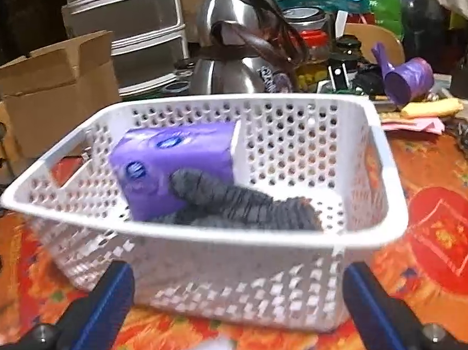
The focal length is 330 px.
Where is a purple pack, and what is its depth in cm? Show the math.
Pixel: (145, 156)
Endpoints: (118, 182), (241, 141)
Size in pixels = √((241 - 118)² + (182 - 141)²) = 130 px
True size ≈ 12.7 cm
Depth = focal length · true size / size in pixels = 330 · 12.7 / 130 = 32.2 cm
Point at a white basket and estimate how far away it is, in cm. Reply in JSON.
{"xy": [323, 149], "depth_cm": 35.5}
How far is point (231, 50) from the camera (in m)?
0.421
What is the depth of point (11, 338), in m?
0.246
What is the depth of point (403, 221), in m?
0.162
